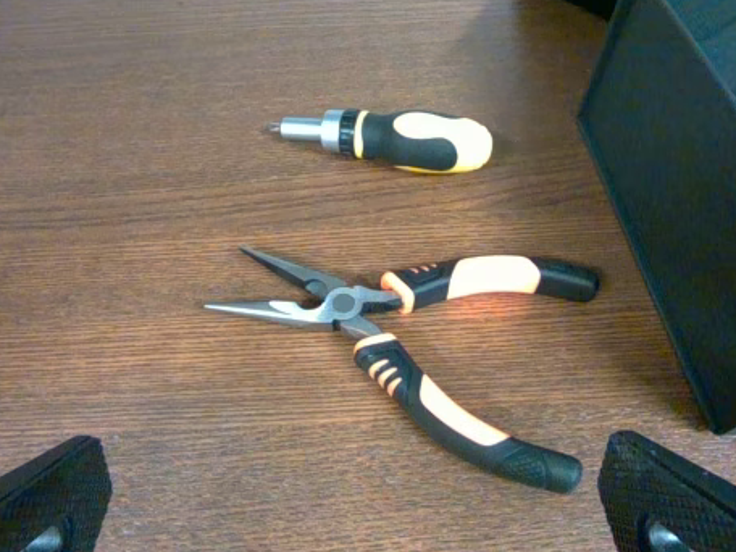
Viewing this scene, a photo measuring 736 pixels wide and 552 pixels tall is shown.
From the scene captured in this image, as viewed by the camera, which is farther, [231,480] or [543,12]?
[543,12]

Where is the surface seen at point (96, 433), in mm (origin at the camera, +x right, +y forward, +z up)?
(-107, 203, -62)

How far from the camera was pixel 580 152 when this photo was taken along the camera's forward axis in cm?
28.4

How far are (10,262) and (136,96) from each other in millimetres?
128

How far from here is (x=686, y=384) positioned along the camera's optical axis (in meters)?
0.21

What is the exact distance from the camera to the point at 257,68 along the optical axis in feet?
1.08

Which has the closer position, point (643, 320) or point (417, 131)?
point (643, 320)

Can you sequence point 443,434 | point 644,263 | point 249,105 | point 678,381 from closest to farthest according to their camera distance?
1. point 443,434
2. point 678,381
3. point 644,263
4. point 249,105

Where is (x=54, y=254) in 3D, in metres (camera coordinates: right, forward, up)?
(-0.153, 0.251, 0.011)

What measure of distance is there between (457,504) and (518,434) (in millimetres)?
36

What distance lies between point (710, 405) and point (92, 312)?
0.26m

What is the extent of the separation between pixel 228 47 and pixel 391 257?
200 millimetres

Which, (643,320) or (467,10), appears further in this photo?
(467,10)

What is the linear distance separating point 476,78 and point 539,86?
38mm

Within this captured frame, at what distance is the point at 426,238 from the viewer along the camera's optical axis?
25.4cm

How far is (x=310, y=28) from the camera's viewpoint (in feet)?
1.16

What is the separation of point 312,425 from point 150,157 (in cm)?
17.9

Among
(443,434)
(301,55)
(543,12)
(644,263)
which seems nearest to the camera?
(443,434)

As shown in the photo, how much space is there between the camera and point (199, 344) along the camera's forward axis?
0.22m

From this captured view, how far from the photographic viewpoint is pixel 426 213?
0.857 feet

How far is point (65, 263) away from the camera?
248 mm

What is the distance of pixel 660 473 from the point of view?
7.8 cm

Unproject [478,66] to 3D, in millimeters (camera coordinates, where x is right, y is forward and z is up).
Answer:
(68, 326, 130)
